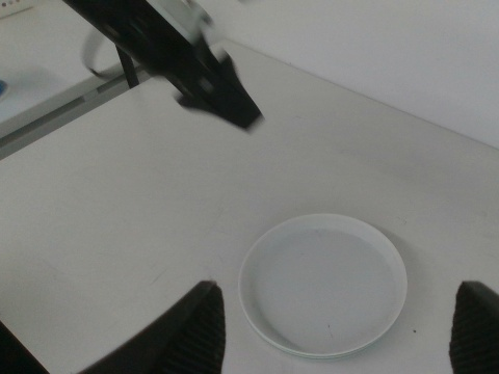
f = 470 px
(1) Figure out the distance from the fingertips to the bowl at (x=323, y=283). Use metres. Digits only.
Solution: 0.424
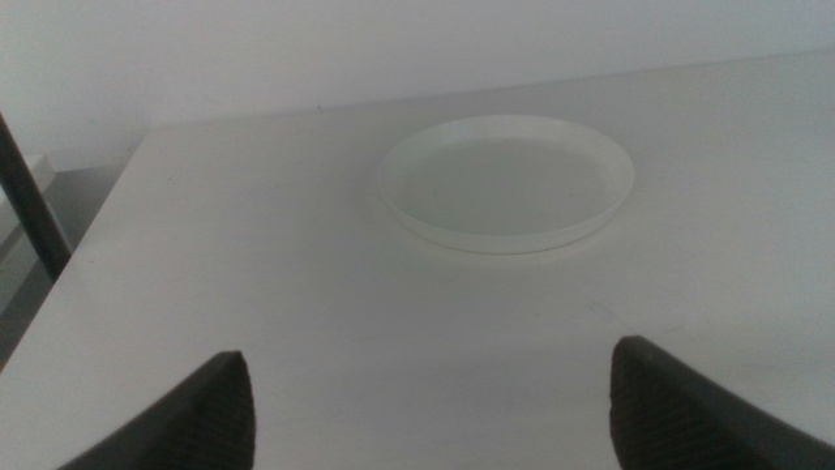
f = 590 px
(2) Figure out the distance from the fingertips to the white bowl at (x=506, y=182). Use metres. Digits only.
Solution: 0.348
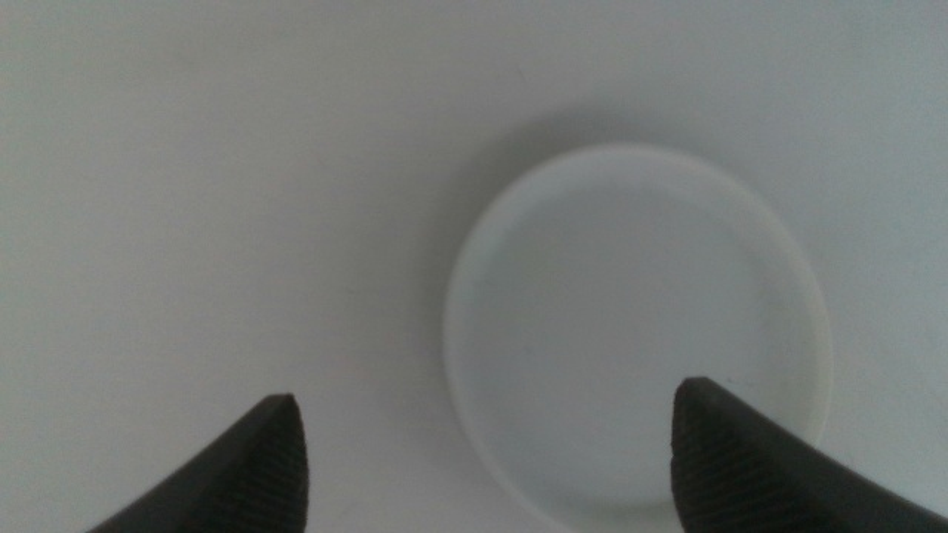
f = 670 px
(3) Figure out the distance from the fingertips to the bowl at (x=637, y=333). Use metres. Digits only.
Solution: 0.232
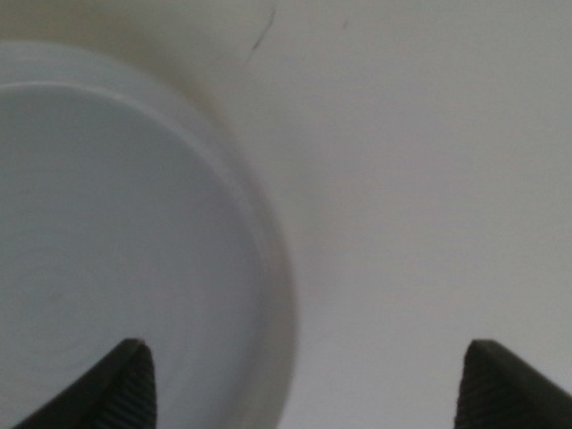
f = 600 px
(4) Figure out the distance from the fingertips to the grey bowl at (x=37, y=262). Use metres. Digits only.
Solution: 0.125
